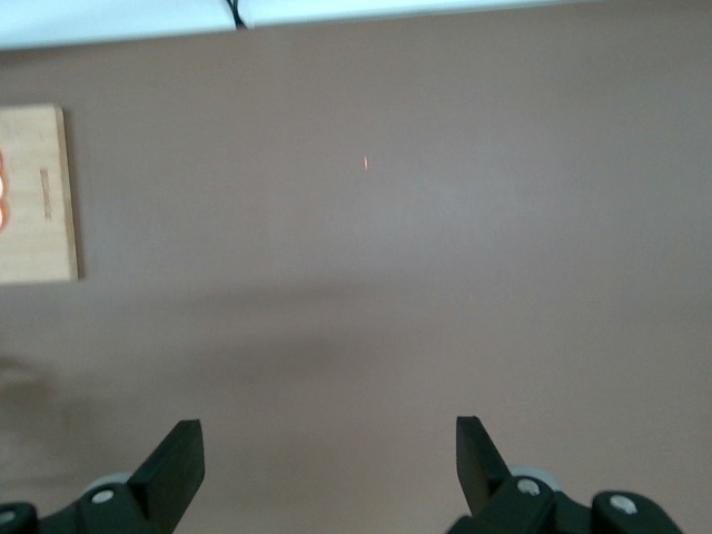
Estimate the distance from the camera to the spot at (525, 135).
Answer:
About 22.5 inches from the camera.
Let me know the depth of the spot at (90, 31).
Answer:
Roughly 23.0 inches from the viewpoint.
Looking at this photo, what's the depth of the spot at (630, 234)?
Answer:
The spot at (630, 234) sits about 22.6 inches away.
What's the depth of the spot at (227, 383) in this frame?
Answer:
Estimated at 23.8 inches.
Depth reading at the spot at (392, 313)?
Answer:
It's roughly 23.3 inches from the lens.
